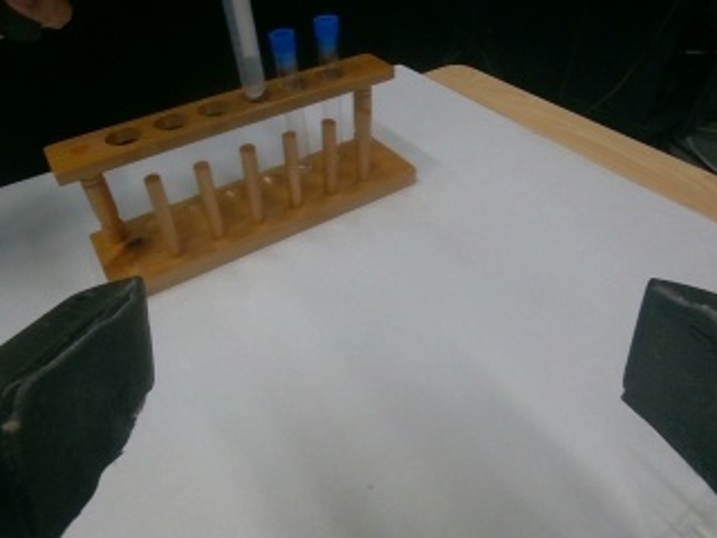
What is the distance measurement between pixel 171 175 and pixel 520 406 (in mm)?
326

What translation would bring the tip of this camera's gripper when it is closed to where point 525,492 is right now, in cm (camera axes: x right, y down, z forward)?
(7.2, 9.5, 11.1)

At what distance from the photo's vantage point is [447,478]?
0.747ft

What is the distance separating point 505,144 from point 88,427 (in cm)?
43.1

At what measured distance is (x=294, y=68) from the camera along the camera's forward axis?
0.323 m

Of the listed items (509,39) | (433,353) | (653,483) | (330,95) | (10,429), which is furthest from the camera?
(509,39)

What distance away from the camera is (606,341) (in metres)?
0.284

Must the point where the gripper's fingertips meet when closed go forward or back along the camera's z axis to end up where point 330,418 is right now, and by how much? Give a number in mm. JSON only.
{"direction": "forward", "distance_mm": 137}

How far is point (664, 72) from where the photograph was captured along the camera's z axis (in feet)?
4.446

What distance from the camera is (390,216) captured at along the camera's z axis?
0.369 m

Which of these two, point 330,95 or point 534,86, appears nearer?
point 330,95

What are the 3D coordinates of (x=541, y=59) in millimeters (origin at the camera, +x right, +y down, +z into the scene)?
(521, -599, 1409)

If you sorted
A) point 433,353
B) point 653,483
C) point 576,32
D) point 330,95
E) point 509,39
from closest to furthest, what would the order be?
point 653,483
point 433,353
point 330,95
point 576,32
point 509,39

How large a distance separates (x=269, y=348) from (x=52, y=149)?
0.178 m

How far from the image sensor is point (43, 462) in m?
0.059

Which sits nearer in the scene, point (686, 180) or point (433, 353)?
point (433, 353)

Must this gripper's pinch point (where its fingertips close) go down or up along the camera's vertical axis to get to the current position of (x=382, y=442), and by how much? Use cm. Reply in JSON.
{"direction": "down", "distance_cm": 7.9}

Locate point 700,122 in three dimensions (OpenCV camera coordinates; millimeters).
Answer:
(1011, -435, 1478)

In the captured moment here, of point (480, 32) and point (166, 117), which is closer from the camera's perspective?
point (166, 117)

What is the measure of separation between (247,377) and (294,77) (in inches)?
7.96

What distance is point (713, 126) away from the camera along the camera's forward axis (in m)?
1.692

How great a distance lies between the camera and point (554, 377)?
26.7cm

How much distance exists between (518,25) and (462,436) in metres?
1.435

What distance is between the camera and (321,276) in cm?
32.4

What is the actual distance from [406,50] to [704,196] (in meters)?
1.181

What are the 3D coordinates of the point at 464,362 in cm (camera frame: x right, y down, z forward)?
(5.9, 5.2, 27.5)

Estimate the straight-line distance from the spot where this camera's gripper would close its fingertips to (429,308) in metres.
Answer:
0.195
